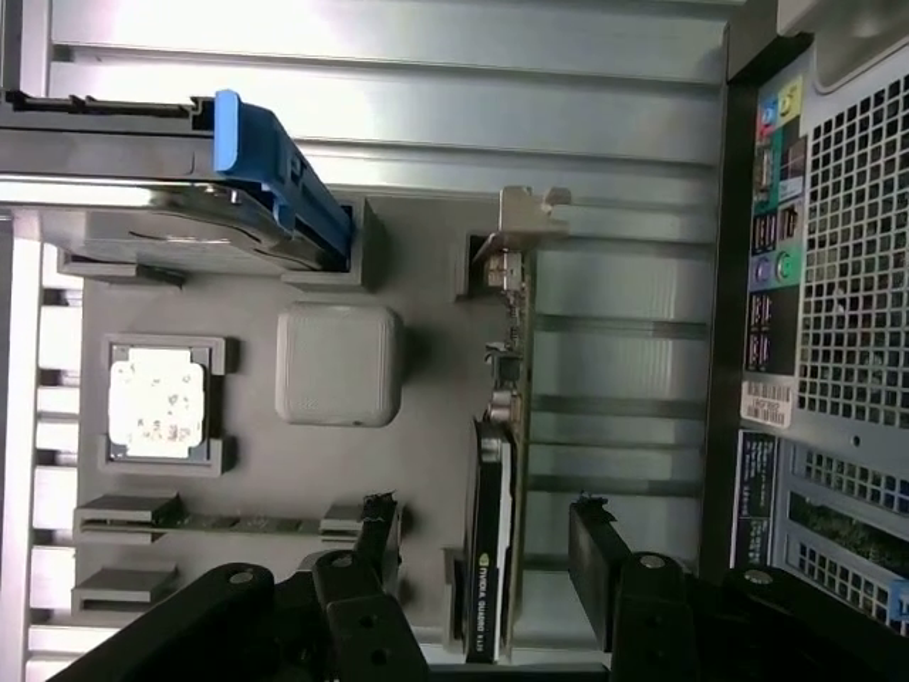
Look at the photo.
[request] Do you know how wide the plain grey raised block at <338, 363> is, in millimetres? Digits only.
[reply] 30
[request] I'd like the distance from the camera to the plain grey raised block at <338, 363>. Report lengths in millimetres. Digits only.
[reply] 131
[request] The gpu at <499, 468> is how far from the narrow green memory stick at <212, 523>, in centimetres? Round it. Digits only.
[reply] 14
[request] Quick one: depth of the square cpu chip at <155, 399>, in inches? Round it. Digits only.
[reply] 10
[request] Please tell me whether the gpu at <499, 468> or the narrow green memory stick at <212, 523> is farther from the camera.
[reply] narrow green memory stick
